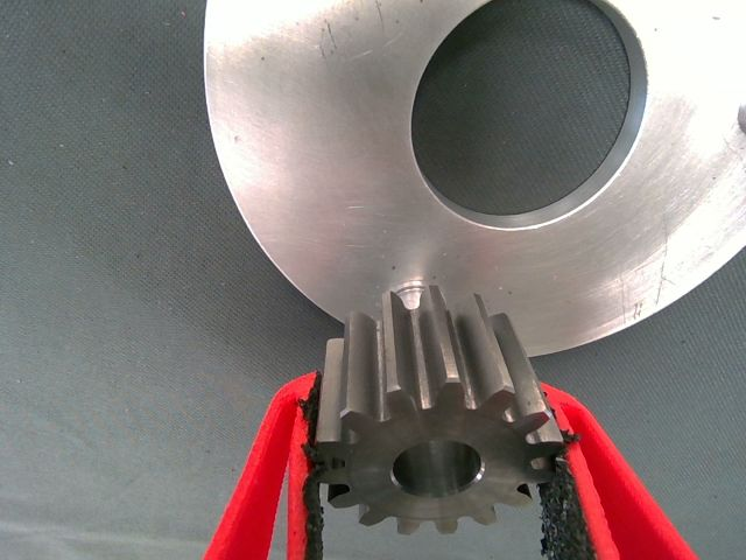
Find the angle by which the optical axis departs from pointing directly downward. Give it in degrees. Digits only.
32
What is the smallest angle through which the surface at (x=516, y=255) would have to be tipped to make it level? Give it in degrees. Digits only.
5
